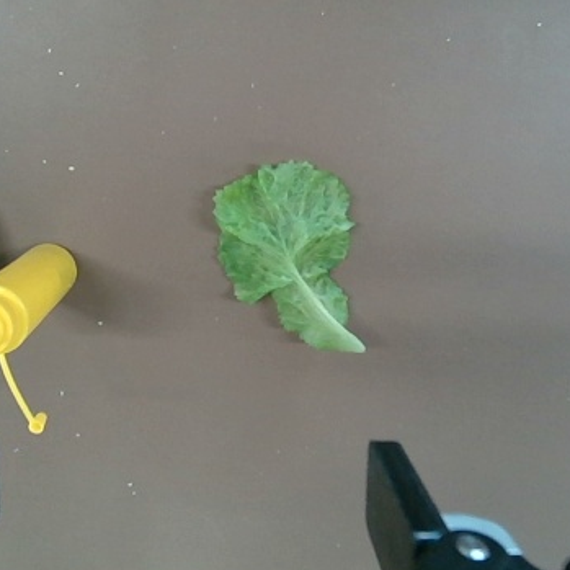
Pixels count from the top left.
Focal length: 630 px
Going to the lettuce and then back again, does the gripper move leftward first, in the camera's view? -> no
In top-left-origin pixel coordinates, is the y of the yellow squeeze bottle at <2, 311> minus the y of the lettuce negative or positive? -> positive
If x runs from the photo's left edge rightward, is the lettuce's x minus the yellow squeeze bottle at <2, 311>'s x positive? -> yes
